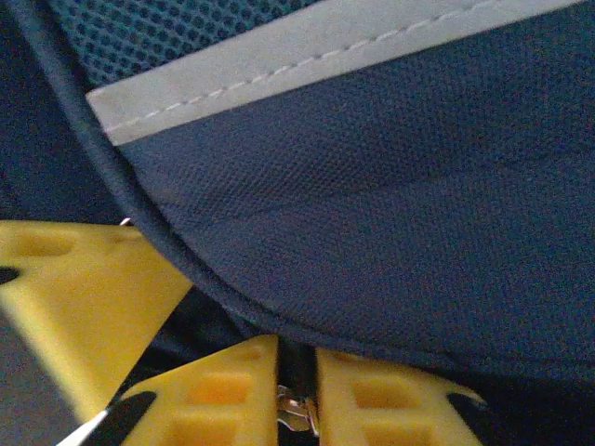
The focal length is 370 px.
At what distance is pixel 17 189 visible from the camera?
0.304 feet

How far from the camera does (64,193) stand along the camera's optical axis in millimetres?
98

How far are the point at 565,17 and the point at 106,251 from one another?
83mm

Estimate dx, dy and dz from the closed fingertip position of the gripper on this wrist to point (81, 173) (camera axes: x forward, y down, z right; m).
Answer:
(0.005, -0.047, -0.060)

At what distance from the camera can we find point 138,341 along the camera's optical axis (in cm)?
7.9

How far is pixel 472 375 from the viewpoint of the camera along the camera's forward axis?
0.222 ft

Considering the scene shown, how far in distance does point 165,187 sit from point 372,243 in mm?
37

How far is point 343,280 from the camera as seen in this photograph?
6.6cm

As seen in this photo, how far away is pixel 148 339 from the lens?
3.23 inches

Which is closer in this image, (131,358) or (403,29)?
(403,29)

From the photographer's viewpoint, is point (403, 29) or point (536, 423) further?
point (536, 423)

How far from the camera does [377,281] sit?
0.07 meters

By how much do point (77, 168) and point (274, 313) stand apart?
2.75 inches

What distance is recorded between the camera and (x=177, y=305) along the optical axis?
9.8 cm

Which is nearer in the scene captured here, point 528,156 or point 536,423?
point 528,156

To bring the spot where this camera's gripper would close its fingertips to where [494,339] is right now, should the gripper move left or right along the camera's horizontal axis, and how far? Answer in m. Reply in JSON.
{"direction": "right", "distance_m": 0.034}

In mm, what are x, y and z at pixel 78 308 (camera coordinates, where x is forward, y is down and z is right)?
(65, 15, -39)

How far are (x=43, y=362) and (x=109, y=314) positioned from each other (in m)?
0.01

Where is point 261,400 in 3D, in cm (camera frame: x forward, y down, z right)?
(6.2, 3.0, -0.6)

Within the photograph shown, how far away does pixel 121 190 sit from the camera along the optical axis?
0.208ft

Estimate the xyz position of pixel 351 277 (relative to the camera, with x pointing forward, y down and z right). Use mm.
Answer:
(66, 10, 10)

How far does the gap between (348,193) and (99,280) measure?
1.92 inches

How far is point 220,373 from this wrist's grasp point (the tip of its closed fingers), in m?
0.03
